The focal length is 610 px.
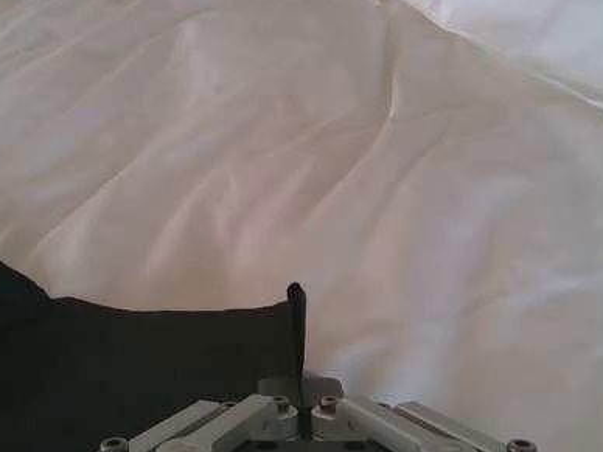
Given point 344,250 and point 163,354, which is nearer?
point 163,354

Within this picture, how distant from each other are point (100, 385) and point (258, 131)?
23.4 centimetres

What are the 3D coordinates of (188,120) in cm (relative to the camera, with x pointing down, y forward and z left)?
(-8.3, 48.2, 9.0)

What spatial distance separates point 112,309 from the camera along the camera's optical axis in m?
0.319

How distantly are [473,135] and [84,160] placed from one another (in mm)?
279

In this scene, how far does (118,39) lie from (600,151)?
459 mm

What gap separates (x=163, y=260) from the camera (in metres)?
0.353

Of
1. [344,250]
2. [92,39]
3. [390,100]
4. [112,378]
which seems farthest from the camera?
[92,39]

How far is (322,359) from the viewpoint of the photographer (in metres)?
0.283

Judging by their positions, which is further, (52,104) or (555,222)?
(52,104)

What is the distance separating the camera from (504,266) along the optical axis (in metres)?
0.317

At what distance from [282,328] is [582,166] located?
21.8 cm

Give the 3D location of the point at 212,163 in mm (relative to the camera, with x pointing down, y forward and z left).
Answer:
(-43, 428, 63)

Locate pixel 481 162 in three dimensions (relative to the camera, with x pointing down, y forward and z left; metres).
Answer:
(-0.039, 0.382, -0.110)

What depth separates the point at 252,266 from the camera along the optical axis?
1.105ft

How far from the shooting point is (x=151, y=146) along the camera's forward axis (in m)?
0.459

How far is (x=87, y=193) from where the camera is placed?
0.419 metres

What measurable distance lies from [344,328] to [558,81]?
286mm

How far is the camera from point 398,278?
0.313 meters

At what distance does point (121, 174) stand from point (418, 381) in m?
0.264

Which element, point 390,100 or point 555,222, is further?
point 390,100

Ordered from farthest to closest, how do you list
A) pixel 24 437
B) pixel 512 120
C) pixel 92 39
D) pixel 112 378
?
pixel 92 39 → pixel 512 120 → pixel 112 378 → pixel 24 437

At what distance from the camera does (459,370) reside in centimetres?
27.4
